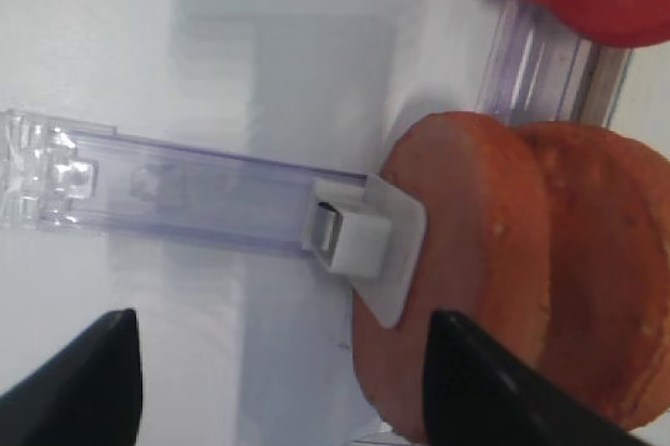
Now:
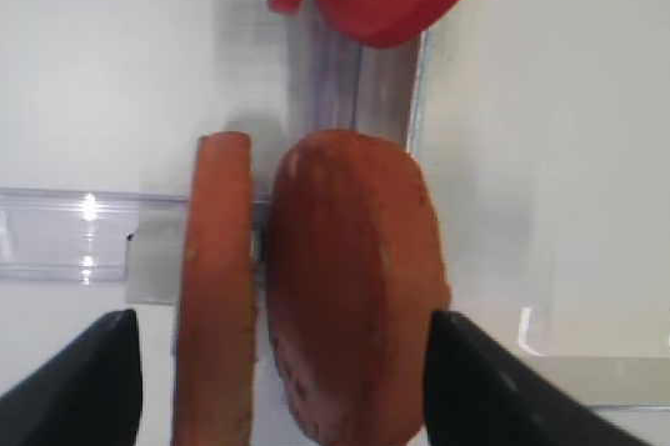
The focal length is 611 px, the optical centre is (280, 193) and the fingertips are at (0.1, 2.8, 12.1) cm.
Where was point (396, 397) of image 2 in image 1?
[657, 385]
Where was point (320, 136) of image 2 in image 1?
[555, 127]
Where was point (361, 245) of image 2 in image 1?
[632, 237]
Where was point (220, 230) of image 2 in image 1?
[525, 207]
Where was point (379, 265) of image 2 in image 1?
[663, 259]
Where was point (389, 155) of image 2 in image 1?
[647, 152]
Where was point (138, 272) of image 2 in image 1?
[347, 245]
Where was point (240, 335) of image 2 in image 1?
[539, 314]
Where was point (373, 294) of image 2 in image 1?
[644, 286]
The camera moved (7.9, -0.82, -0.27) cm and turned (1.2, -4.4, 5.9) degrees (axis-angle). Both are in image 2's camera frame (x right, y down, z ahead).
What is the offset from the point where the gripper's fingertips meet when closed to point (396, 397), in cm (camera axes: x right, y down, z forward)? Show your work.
In image 1: (657, 385)
Lens distortion: small
Corrected for the turn = (657, 385) rotated by (-1.2, 4.4, -5.9) degrees = (748, 365)
Parallax in x = 748 - 396 = 352 px
Pixels from centre = 748 - 280 = 468 px
Depth = (focal length · move right - pixels from centre · move ahead) / parallax = (611 · 7.9 - 468 · (-0.27)) / 352 = (4826.9 - (-126.36)) / 352 = 4953.26 / 352 = 14.1 cm
Right of the camera = (x - centre x) · depth / focal length = (396 - 280) · 14.1 / 611 = 2.7 cm
Down from the camera = (y - centre y) · depth / focal length = (397 - 193) · 14.1 / 611 = 4.7 cm
From the fingertips = (right, down, depth) - fingertips = (2.7, 4.7, 14.1) - (0.1, 2.8, 12.1) = (2.6, 1.9, 2.0) cm
Would the fingertips close on that exact spot? no
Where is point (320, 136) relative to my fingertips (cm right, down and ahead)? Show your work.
In image 1: (555, 127)
Lens distortion: small
Corrected for the turn = (555, 127) rotated by (-1.2, 4.4, -5.9) degrees = (605, 106)
Parallax in x = 605 - 320 = 285 px
Pixels from centre = 605 - 280 = 325 px
Depth = (focal length · move right - pixels from centre · move ahead) / parallax = (611 · 7.9 - 325 · (-0.27)) / 285 = (4826.9 - (-87.75)) / 285 = 4914.65 / 285 = 17.2 cm
Right of the camera = (x - centre x) · depth / focal length = (320 - 280) · 17.2 / 611 = 1.1 cm
Down from the camera = (y - centre y) · depth / focal length = (136 - 193) · 17.2 / 611 = -1.6 cm
From the fingertips = (right, down, depth) - fingertips = (1.1, -1.6, 17.2) - (0.1, 2.8, 12.1) = (1.0, -4.4, 5.1) cm
Would the fingertips close on that exact spot? no
